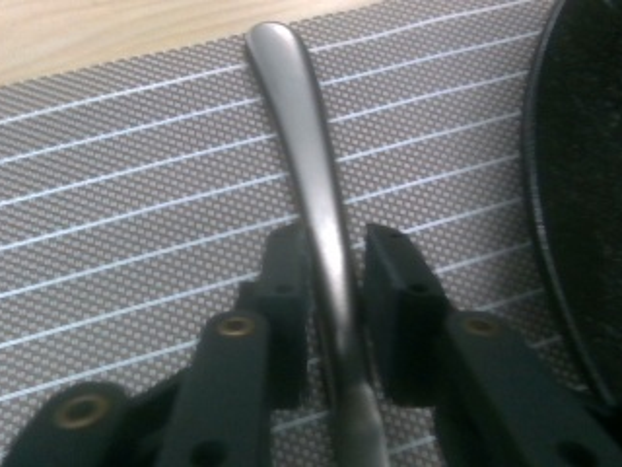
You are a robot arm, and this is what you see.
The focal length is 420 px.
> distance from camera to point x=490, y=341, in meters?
0.066
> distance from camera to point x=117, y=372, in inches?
4.1
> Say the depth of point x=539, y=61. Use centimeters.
10.5
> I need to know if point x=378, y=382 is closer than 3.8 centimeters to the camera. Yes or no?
No.
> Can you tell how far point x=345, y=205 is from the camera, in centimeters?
11.2
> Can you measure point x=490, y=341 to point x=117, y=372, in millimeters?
86
